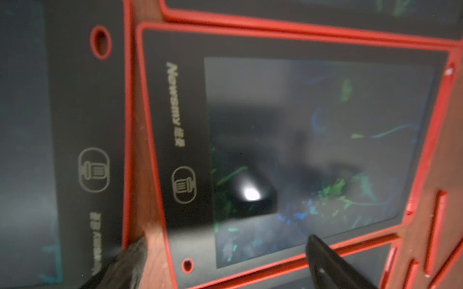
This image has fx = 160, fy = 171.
Q: How far forward, along the gripper's axis, is the tablet at x=293, y=125 from the tips of the jaws?
A) 1.8 centimeters B) 3.1 centimeters
A: B) 3.1 centimeters
Q: Find the gripper displacement, left-right and up-down in the camera view, that aligns it with the tablet at x=293, y=125.
A) right 3.9 centimeters / up 5.5 centimeters B) left 3.9 centimeters / up 5.5 centimeters C) right 3.9 centimeters / down 5.5 centimeters D) left 3.9 centimeters / down 5.5 centimeters
A: A) right 3.9 centimeters / up 5.5 centimeters
